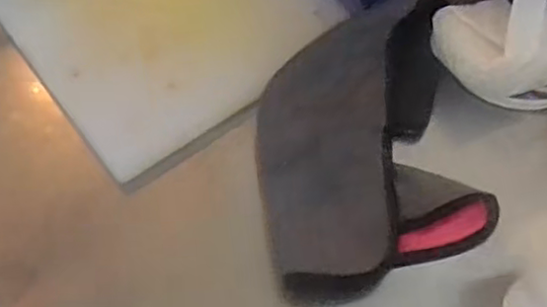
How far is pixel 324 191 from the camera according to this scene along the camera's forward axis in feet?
1.633

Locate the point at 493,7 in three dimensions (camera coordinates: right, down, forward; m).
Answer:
(0.174, -0.118, 0.562)

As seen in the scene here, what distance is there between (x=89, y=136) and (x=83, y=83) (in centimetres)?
5.0

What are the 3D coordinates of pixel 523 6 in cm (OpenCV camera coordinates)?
(18.5, -11.0, 52.5)

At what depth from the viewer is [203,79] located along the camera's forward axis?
56.2 centimetres

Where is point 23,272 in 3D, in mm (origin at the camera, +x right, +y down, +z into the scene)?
(-183, 87, 470)

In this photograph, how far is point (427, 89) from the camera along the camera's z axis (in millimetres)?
547

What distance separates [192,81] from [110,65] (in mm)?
70

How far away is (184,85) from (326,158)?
13.8 cm

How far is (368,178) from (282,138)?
0.070 metres

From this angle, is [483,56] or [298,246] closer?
[298,246]

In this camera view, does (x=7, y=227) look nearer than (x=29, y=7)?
Yes

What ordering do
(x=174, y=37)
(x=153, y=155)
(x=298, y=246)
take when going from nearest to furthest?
(x=298, y=246) < (x=153, y=155) < (x=174, y=37)

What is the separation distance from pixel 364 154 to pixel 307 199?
58 mm

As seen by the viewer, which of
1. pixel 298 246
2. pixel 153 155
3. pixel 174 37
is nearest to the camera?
pixel 298 246

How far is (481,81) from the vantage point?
0.537 metres

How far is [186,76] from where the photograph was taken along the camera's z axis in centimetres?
56.1

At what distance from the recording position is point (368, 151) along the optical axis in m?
0.514

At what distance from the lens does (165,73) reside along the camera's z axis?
0.558m

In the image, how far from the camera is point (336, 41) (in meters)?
0.542

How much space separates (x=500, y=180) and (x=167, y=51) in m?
0.302

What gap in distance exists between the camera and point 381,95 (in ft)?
1.748
